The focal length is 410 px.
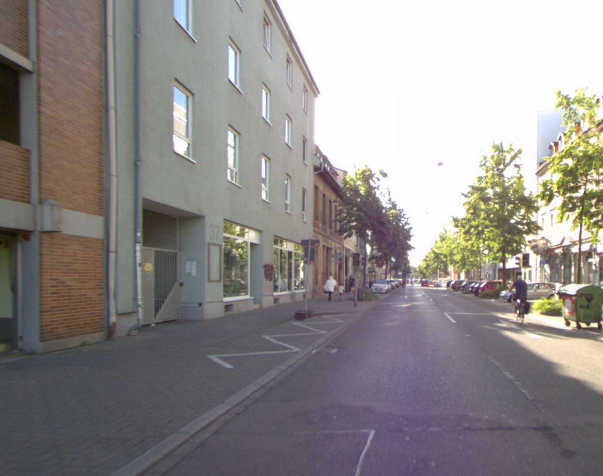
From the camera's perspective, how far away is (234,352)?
9.47m

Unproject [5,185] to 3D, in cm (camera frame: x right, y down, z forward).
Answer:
(-456, -75, 831)

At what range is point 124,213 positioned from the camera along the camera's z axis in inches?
408

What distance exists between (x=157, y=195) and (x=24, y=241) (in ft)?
11.2

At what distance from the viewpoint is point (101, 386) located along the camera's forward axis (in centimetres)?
678

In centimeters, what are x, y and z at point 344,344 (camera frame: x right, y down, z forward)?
(121, 281, 1075)

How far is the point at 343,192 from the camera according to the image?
119 ft

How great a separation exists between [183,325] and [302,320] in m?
3.84

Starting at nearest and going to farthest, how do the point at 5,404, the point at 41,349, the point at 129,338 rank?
the point at 5,404, the point at 41,349, the point at 129,338

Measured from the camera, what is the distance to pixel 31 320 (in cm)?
840

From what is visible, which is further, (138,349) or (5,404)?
(138,349)

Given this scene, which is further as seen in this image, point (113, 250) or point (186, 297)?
point (186, 297)

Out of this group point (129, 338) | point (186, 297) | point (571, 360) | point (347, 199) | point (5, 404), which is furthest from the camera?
point (347, 199)

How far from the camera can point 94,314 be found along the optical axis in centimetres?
959

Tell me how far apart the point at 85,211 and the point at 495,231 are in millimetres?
29618

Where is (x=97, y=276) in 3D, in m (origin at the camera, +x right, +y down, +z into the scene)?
(-3.92, 0.84, 9.71)

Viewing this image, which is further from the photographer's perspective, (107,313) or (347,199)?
(347,199)

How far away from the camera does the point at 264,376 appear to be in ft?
24.3

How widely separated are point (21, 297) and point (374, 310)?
1579cm

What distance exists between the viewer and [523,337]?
33.6 ft

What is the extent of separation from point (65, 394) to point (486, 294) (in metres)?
29.8

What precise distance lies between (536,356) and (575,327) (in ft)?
21.1

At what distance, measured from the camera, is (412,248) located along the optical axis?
54.1m
